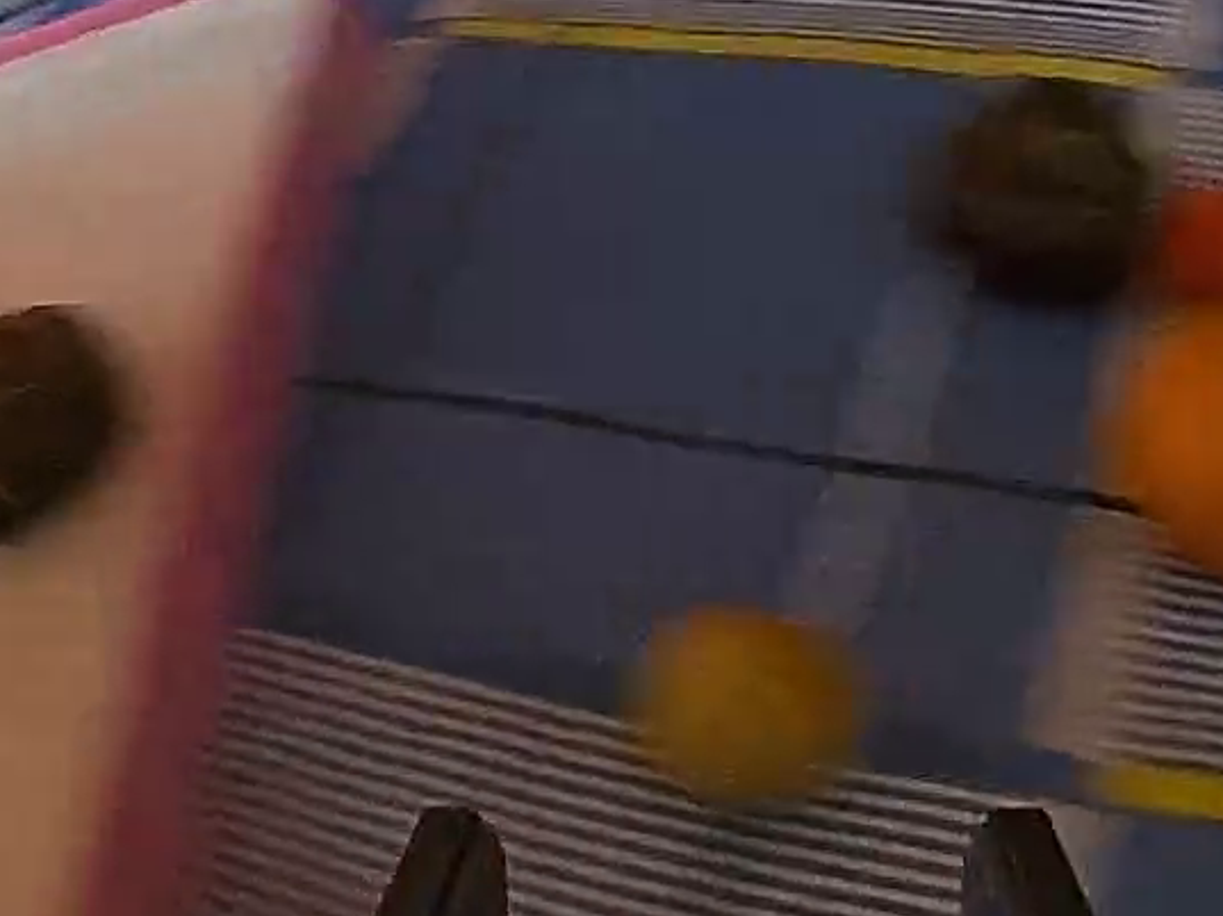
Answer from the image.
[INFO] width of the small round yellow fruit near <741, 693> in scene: 2.8 centimetres.
